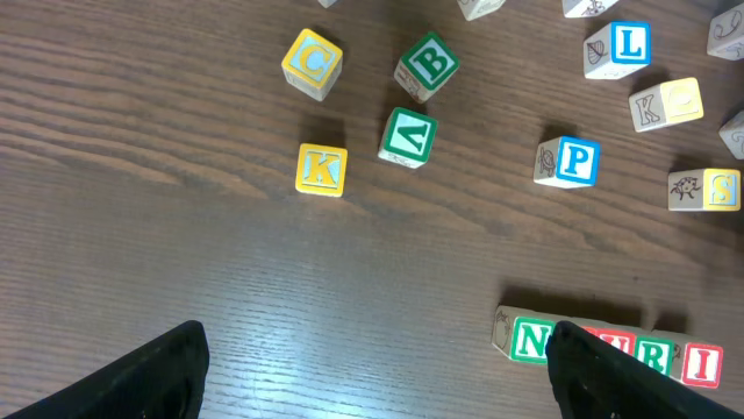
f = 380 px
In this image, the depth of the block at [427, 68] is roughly 0.248 metres.
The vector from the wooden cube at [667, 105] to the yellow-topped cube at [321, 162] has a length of 0.249 metres.
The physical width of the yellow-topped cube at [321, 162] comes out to 0.029 metres.
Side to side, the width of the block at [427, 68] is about 0.039 metres.
